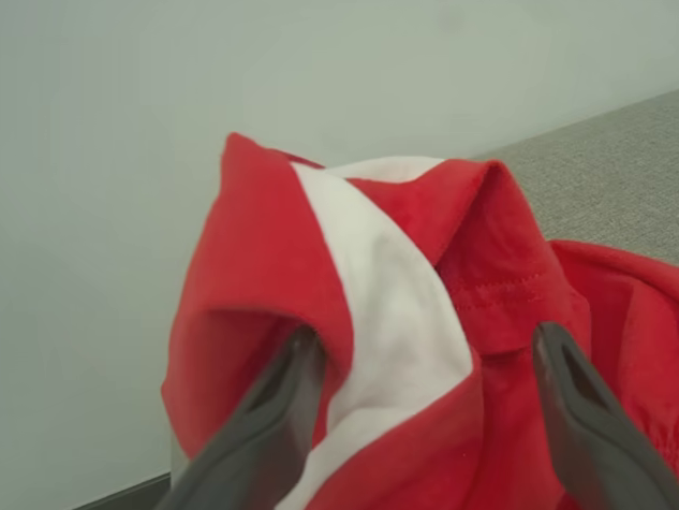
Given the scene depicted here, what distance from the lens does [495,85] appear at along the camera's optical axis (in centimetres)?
40.6

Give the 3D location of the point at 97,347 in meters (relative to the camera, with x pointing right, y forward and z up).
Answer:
(-0.203, 0.489, -0.080)

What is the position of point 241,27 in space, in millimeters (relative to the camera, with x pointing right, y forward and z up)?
(-59, 354, 142)

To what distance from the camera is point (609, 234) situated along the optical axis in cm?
24.1

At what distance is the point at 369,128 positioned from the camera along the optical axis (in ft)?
1.345

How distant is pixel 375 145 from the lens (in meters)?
0.420

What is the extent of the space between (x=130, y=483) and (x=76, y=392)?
0.161 metres

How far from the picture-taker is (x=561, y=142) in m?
0.333

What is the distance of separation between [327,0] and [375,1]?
0.104 feet

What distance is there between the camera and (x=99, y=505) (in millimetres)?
610

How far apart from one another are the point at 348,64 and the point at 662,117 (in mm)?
216

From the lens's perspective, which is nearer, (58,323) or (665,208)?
(665,208)

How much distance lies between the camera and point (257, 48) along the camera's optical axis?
363 mm

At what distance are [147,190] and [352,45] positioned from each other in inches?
7.03

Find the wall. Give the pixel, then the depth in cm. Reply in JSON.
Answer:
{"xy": [86, 60], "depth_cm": 35.2}

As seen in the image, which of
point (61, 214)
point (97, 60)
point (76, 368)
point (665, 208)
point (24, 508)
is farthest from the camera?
point (24, 508)

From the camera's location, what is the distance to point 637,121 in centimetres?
31.9
